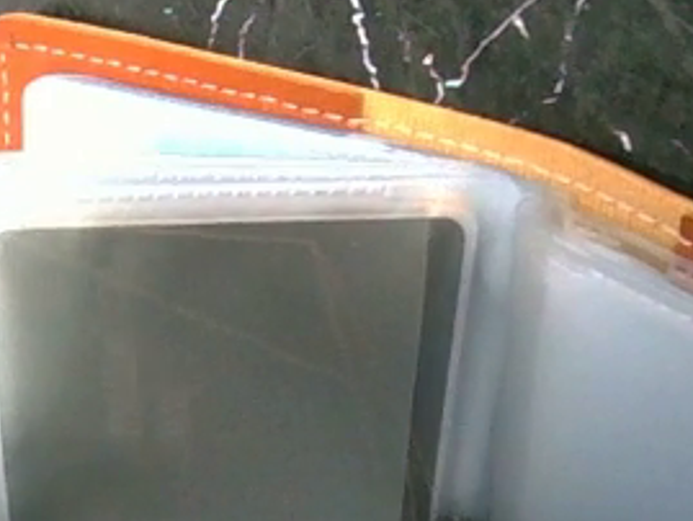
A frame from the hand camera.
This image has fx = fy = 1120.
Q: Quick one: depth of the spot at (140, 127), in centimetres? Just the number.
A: 15.2
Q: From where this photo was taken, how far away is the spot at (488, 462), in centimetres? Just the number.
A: 14.1
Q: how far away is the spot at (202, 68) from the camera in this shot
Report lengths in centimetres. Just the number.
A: 14.7
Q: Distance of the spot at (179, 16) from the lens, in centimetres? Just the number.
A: 14.8
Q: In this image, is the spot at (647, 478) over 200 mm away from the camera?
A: nope
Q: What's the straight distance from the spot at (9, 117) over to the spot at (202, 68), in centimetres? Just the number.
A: 3.8
